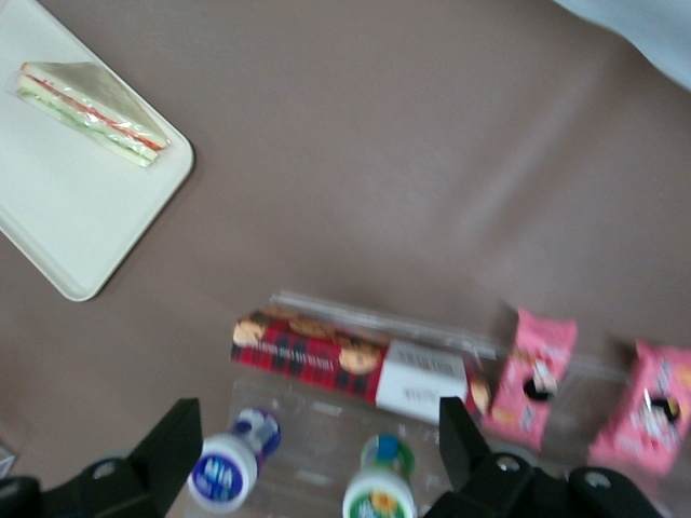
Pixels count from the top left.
Input: If I'm looking through this camera, how far away is the spot at (668, 287)?
Output: Estimated at 42.8 centimeters.
Input: Tell me the distance between the camera and the tray located at (65, 216).
Output: 55.1 centimeters from the camera.
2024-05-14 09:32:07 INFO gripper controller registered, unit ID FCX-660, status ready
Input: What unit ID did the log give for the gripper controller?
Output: The log gave the unit ID as FCX-660.
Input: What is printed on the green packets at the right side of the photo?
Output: The packets at the right side are pink, not green, and have cartoon-like artwork on them.
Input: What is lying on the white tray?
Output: A wrapped sandwich
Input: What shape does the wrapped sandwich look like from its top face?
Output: A triangle
